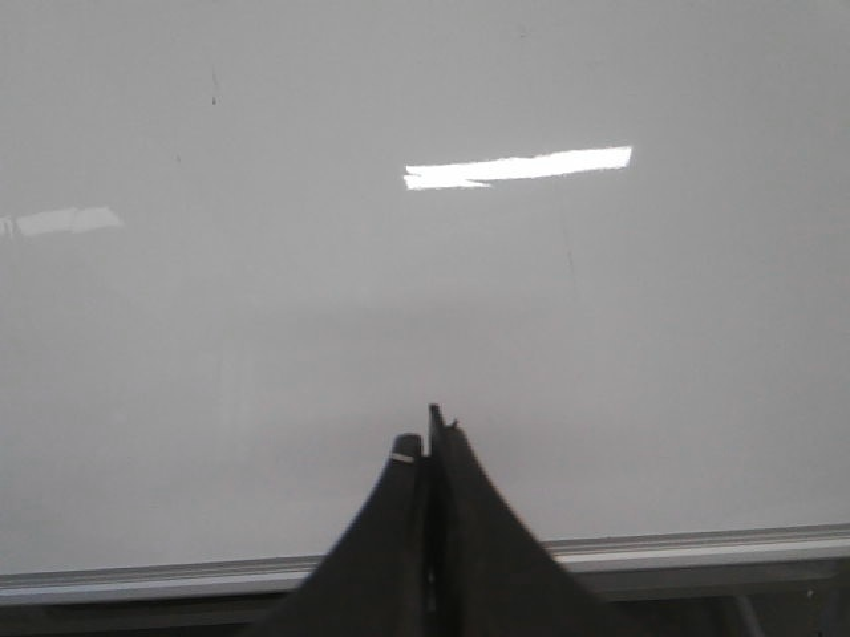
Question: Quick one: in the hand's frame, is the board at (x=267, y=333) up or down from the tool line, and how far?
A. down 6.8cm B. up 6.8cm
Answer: A. down 6.8cm

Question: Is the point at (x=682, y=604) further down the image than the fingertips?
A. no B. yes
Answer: B. yes

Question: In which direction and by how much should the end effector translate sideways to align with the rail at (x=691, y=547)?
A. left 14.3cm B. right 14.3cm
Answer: B. right 14.3cm

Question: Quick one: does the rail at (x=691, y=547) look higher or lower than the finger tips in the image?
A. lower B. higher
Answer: A. lower

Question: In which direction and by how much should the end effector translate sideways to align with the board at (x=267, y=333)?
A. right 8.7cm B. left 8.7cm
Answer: B. left 8.7cm

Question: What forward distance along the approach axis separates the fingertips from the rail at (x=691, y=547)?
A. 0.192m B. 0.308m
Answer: A. 0.192m

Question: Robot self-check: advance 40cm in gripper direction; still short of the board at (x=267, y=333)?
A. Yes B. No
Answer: B. No

